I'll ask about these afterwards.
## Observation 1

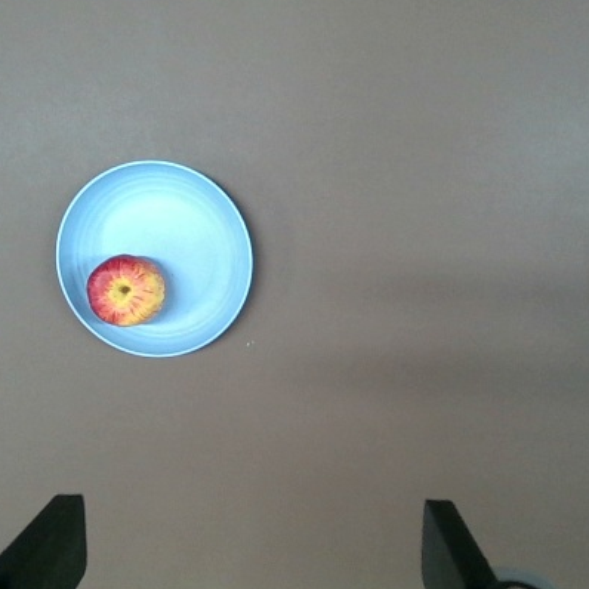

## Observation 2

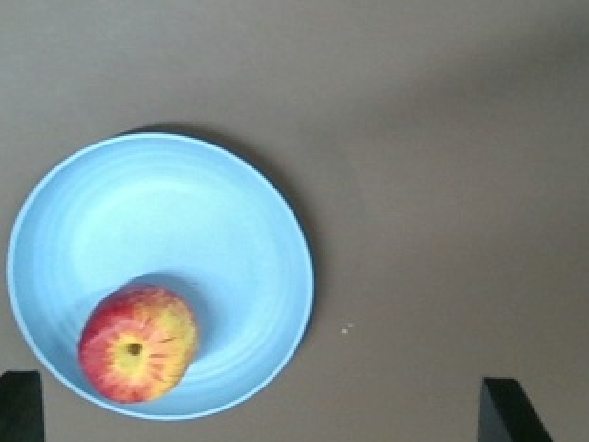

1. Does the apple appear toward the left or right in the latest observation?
left
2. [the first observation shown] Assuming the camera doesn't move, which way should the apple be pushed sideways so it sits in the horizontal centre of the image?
right
